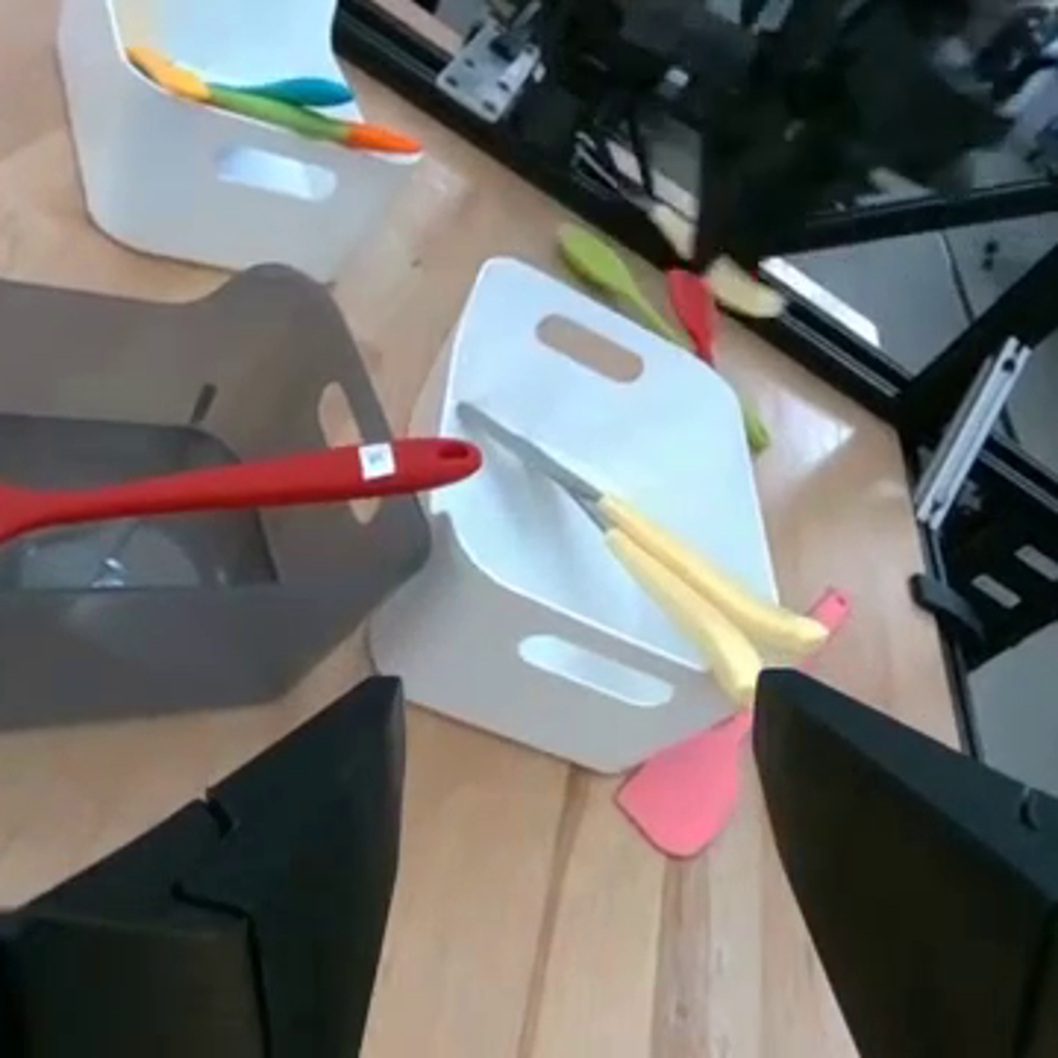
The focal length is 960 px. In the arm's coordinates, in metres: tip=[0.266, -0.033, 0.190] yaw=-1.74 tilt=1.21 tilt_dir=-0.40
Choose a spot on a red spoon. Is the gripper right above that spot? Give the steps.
Red spoon: pixel (95, 512)
Going straight down, the gripper lands: below the picture
Offset right in the picture ≈ -0.056 m
Offset up in the picture ≈ 0.137 m
Picture right, in the arm's axes = (cos(yaw), sin(yaw)) = (cos(-1.74), sin(-1.74)) = (-0.168, -0.986)
Picture up, in the arm's axes = (-sin(yaw), cos(yaw)) = (0.986, -0.168)
Move = offset right × picture right + offset up × picture up = -0.056 × (-0.168, -0.986) + 0.137 × (0.986, -0.168) = (0.144, 0.032) m
New position = tip + move = (0.266, -0.033) + (0.144, 0.032) = (0.410, -0.001) m
Length of the move = √(0.144² + 0.032²) = 0.148 m
Lined up (within 0.02 m)? 0.148 ≥ 0.02, so no
